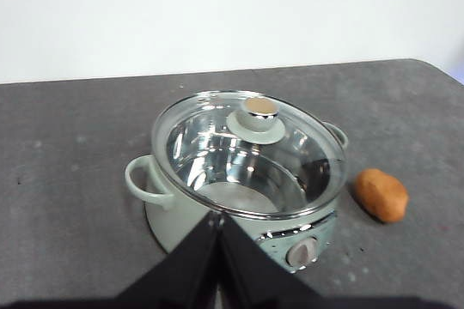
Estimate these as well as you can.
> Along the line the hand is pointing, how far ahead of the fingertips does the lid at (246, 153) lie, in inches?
16.5 inches
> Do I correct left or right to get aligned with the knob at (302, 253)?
Right
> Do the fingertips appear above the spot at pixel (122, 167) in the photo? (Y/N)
N
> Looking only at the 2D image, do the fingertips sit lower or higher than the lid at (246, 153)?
Lower
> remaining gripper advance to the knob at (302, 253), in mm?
237 millimeters
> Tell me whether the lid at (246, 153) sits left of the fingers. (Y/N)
N
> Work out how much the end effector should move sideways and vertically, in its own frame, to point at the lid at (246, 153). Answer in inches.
1.7 inches to the right and 5.6 inches down
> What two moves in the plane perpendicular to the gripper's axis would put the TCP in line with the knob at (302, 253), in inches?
3.6 inches to the right and 7.3 inches down
